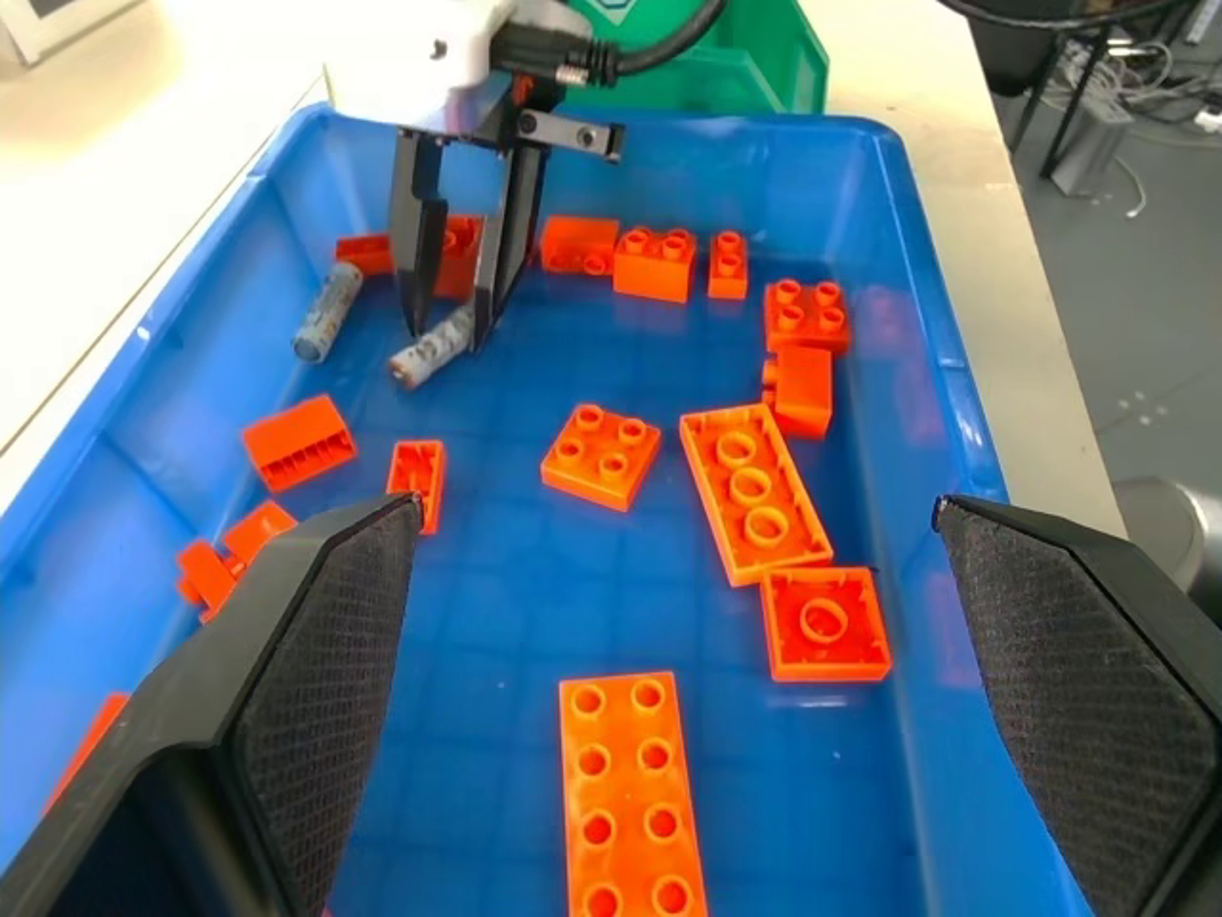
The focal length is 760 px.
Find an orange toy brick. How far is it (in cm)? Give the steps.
Location: (631, 820)
Edge pixels: (563, 801), (689, 794)
Apparent span = sqrt((689 - 563)^2 + (801 - 794)^2) = 126 px
Physical span ≈ 3.0 cm
Distance = focal length * physical span / apparent span = 760 * 3.0 / 126 = 18.1 cm
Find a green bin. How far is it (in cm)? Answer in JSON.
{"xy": [753, 71], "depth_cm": 28.9}
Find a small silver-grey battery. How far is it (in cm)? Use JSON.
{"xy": [316, 335], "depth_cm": 27.6}
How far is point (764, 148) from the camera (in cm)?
29.2
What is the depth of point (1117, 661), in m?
0.066
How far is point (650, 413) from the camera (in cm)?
26.4
